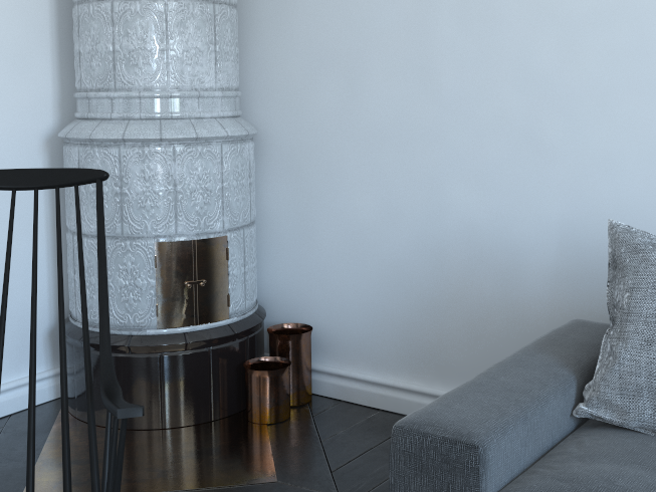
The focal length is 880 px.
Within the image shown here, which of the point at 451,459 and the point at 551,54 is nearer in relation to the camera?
the point at 451,459

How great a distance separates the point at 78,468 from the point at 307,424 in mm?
783

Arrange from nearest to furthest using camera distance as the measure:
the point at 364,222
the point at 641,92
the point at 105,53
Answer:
1. the point at 641,92
2. the point at 105,53
3. the point at 364,222

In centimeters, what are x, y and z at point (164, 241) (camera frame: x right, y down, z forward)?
(-57, -2, 313)

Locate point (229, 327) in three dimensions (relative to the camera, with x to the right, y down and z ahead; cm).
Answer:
(-36, 29, 329)

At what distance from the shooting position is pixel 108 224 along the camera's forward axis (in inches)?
124

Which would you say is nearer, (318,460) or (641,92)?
(641,92)

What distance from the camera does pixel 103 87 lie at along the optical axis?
3.12 m

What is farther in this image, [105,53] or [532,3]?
[105,53]

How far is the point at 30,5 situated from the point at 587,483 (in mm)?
2601

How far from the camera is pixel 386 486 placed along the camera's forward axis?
2.72 m

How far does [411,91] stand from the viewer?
3.09m

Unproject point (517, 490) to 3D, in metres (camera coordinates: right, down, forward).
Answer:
(0.39, 0.49, 1.82)

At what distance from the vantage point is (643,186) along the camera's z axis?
8.66 feet

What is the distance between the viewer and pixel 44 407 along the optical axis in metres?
3.48

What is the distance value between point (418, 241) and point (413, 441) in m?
1.36

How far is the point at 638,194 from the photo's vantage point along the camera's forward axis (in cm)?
265

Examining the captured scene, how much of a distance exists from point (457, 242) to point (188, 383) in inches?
42.2

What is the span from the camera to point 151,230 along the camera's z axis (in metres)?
3.12

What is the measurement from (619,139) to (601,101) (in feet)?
0.42

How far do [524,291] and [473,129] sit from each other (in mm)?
573

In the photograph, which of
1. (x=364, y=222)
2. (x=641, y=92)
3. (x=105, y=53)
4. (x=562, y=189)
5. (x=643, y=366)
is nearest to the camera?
(x=643, y=366)

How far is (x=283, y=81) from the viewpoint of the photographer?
343cm
